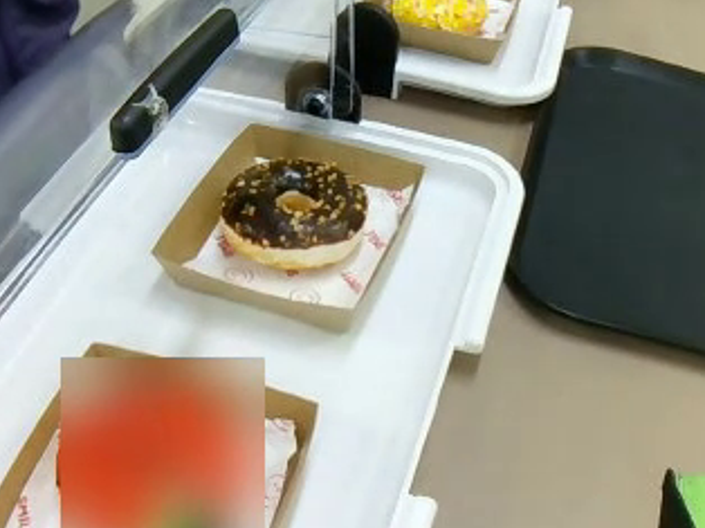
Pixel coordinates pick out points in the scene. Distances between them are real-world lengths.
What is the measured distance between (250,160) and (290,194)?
0.200 ft

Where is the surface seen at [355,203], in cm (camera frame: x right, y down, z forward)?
(0.2, -3.9, 52.2)

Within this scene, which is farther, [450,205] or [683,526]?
[450,205]

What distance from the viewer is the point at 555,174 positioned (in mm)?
595

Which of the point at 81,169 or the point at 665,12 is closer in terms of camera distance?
the point at 81,169

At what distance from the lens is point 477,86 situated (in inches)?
24.72

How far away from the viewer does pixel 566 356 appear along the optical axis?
1.554ft

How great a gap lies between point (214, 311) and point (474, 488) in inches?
7.31

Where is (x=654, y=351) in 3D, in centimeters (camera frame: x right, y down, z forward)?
(18.6, 5.4, 47.7)

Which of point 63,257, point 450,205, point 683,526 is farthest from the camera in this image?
point 450,205

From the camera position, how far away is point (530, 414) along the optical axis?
1.458 feet

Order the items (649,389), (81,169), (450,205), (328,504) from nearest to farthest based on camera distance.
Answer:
(81,169)
(328,504)
(649,389)
(450,205)

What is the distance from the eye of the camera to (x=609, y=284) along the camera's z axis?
0.517 metres

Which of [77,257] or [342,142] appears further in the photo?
[342,142]

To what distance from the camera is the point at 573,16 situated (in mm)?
781

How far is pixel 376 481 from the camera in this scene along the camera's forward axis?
1.341 ft

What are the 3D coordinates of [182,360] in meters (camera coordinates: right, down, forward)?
(-0.094, 0.054, 0.445)

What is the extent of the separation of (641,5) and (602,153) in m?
0.294

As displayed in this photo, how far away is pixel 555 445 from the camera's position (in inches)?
16.92

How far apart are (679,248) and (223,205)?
0.315 metres

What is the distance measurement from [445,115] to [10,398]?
0.392 meters

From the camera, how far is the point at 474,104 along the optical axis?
2.145 feet

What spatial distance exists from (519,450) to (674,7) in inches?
23.62
